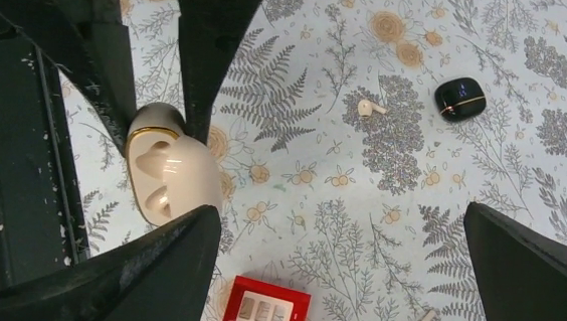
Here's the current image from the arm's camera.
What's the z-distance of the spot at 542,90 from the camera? 46.9 cm
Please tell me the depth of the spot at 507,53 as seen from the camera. 48.0 cm
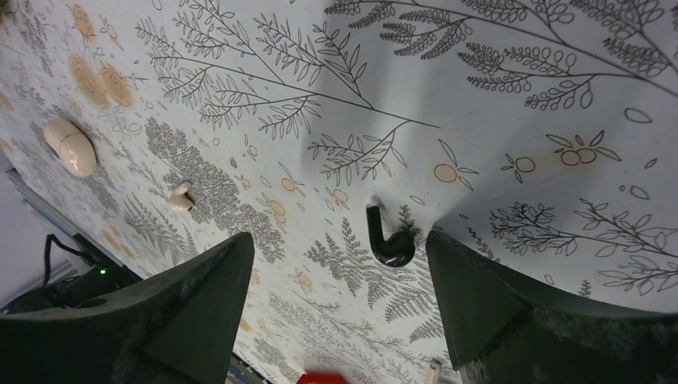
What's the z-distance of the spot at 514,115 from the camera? 10.5 cm
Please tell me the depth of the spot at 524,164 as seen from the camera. 11.2 cm
